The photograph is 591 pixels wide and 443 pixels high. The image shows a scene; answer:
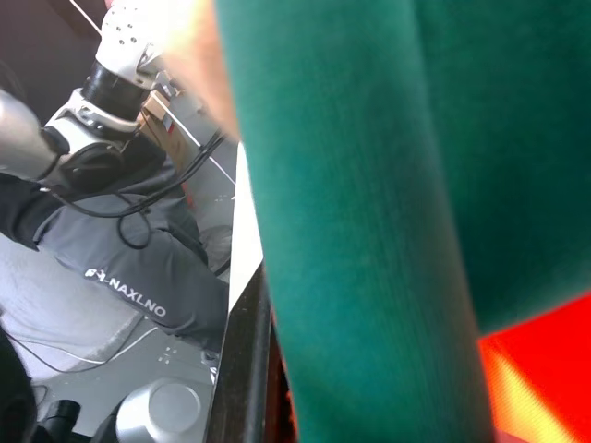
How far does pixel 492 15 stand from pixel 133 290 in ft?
2.271

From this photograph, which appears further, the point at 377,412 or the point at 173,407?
the point at 173,407

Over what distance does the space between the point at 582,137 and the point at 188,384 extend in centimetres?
46.6

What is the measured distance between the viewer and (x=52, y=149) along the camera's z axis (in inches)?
11.50

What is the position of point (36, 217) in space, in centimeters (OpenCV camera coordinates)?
(-46.7, -0.7, 66.1)

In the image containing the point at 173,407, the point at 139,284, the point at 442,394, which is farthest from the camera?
the point at 139,284

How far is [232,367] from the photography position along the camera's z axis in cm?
6.3

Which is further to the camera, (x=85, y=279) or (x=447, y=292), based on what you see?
(x=85, y=279)

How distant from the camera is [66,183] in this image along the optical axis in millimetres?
312

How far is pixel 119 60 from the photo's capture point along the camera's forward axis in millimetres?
290

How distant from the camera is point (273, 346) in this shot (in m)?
0.063

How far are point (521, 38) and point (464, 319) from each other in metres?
0.049

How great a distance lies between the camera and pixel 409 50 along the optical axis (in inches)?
2.23

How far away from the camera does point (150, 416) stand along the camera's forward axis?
40.1 centimetres

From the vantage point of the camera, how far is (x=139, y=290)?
2.155 feet

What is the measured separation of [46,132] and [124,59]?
8.6 centimetres

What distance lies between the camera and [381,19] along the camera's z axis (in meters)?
0.054

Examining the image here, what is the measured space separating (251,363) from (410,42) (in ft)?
0.191

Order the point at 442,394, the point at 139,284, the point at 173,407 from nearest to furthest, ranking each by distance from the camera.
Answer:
the point at 442,394, the point at 173,407, the point at 139,284

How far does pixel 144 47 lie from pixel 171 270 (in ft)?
1.553

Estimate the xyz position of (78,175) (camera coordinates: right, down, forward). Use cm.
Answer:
(-18.3, -3.9, 31.3)

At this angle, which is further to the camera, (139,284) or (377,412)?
(139,284)

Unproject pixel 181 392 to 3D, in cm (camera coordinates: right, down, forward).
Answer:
(-12.9, 20.3, 42.8)
